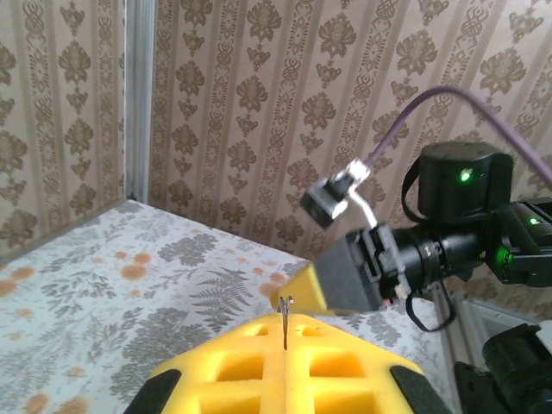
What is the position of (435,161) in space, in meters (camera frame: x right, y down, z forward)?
(0.128, -0.038, 0.274)

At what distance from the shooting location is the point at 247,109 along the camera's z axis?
0.70m

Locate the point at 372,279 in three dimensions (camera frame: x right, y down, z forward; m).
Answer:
(0.072, 0.055, 0.260)

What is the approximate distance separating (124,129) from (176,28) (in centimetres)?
25.0

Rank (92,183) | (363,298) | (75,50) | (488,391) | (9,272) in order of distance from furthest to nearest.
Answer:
(92,183), (75,50), (9,272), (488,391), (363,298)

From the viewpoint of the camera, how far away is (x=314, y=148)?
0.69 metres

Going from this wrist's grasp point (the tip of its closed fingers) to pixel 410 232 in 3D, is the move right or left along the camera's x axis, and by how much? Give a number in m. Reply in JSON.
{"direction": "right", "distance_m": 0.116}

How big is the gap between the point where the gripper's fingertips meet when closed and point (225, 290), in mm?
506

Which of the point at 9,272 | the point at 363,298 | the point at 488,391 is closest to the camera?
the point at 363,298

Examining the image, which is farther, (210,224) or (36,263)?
(210,224)

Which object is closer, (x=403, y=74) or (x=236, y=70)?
(x=403, y=74)

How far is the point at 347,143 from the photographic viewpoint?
666 mm

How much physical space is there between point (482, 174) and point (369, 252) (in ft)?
0.36

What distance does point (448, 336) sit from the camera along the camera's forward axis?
0.59 m

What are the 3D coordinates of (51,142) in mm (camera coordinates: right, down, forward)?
(-406, -115, 593)

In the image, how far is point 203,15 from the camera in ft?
2.15

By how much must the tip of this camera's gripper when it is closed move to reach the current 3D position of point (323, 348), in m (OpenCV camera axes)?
(0.008, -0.004, -0.022)

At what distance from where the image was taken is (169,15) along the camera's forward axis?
0.67 meters

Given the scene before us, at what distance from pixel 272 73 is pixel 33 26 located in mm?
391

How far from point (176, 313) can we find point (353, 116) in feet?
1.54

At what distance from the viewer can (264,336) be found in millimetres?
78

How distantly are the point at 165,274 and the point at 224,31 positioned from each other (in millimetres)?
476

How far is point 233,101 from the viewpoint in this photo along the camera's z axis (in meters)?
0.70

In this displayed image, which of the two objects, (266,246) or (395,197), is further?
(266,246)

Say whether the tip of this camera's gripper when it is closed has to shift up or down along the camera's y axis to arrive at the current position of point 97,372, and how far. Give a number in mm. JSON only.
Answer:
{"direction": "down", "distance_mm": 166}

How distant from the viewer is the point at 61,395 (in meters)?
0.37

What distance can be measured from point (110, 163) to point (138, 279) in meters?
0.33
